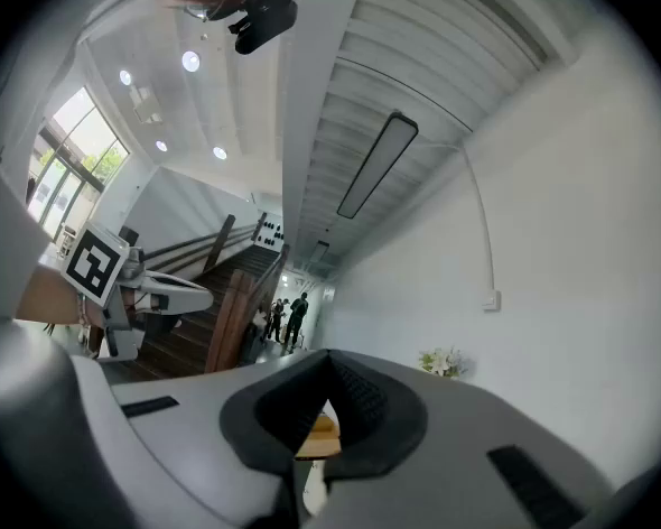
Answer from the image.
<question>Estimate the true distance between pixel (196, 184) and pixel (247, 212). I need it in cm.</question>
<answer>They're about 248.3 centimetres apart.</answer>
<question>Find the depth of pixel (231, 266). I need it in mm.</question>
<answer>Pixel (231, 266) sits about 3777 millimetres away.</answer>
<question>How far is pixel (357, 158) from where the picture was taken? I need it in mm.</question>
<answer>Looks like 1566 millimetres.</answer>
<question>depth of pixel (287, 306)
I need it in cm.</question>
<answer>I'd say 502.7 centimetres.</answer>
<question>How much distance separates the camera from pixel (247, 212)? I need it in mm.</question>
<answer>About 4530 millimetres.</answer>
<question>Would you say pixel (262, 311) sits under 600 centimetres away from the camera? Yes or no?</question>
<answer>yes</answer>
